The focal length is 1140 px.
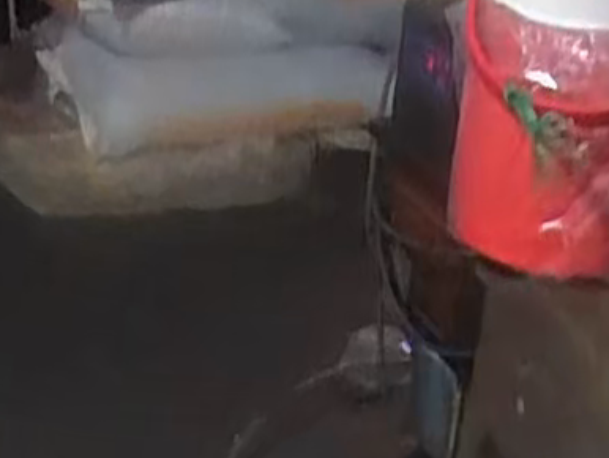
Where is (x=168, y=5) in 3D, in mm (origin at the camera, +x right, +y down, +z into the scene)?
(-271, -443, 2235)

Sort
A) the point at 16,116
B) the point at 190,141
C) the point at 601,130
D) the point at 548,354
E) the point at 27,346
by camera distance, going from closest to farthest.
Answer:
the point at 601,130 → the point at 548,354 → the point at 27,346 → the point at 16,116 → the point at 190,141

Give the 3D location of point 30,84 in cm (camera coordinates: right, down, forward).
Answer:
(-61.6, -32.5, 253.6)

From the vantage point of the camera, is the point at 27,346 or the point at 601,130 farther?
the point at 27,346

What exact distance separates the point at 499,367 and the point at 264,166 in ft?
4.92

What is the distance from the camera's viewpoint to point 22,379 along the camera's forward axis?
1.71 metres

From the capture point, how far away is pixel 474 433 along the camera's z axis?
70.6cm

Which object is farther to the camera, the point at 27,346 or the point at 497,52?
the point at 27,346

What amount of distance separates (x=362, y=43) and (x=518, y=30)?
90.55 inches

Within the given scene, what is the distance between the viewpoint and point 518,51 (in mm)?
616

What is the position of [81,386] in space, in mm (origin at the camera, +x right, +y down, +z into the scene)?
(-344, 242, 1752)

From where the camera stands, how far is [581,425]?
2.153ft

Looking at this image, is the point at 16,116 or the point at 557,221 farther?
the point at 16,116

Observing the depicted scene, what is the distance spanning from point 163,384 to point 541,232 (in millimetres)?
1270

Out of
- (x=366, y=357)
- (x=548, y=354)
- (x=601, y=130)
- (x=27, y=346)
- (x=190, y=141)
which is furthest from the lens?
(x=190, y=141)

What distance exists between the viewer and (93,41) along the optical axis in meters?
2.42

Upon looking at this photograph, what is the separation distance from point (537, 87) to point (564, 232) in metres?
0.08

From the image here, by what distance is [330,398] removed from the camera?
4.910ft

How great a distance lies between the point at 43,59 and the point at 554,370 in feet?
6.69

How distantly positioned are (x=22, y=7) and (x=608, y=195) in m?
2.45

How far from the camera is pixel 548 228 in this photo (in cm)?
63.8

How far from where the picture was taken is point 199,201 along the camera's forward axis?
2.14 m

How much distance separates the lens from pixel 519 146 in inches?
24.57
